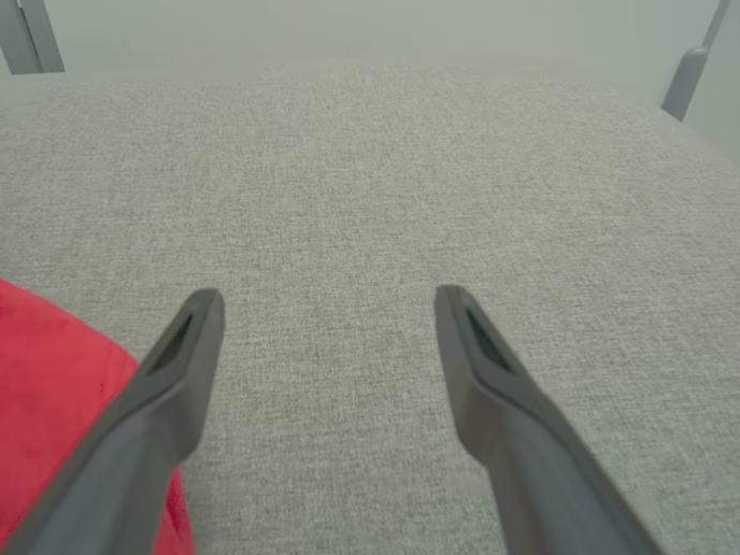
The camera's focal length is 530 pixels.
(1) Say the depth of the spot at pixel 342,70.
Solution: around 0.400 metres
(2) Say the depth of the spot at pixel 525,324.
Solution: around 0.217 metres
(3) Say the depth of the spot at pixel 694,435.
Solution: around 0.191 metres
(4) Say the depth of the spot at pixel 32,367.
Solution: around 0.159 metres
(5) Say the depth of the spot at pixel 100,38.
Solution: around 0.671 metres
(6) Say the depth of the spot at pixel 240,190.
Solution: around 0.262 metres
